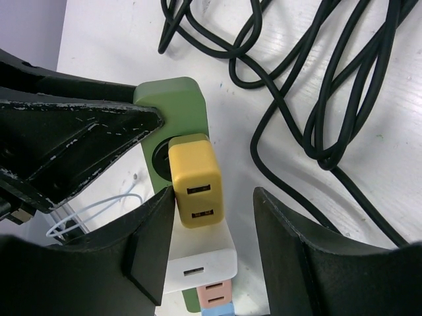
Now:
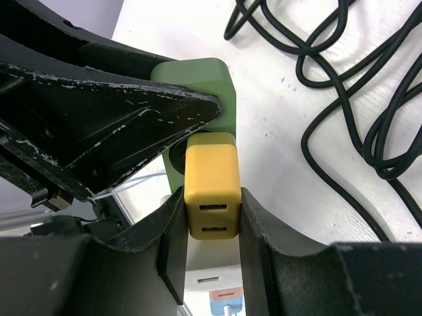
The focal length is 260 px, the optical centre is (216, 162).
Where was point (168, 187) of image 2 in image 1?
hidden
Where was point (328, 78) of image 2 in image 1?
[260, 78]
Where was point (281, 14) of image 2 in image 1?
[208, 21]
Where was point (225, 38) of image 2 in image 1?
[159, 51]
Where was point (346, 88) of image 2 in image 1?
[280, 84]
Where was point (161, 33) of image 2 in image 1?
[102, 56]
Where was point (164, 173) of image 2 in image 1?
[126, 197]
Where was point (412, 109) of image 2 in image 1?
[342, 96]
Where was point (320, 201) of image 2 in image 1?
hidden
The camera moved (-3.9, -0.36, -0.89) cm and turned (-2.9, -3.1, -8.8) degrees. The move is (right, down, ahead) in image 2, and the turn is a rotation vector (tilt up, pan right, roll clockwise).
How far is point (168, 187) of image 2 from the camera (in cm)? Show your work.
In image 1: hidden, so can't triangulate
Depth: about 41.6 cm
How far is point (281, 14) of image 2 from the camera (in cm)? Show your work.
In image 1: (208, 21)
Lens distortion: small
Corrected for the turn = (208, 21) rotated by (2.9, 3.1, 8.8) degrees = (245, 5)
Parallax in x = 245 - 281 = -36 px
Pixels from centre = 245 - 216 = 29 px
Depth = (focal length * move right - pixels from centre * move ahead) / parallax = (260 * (-3.9) - 29 * (-0.89)) / (-36) = (-1014 - (-25.81)) / (-36) = -988.19 / (-36) = 27.4 cm
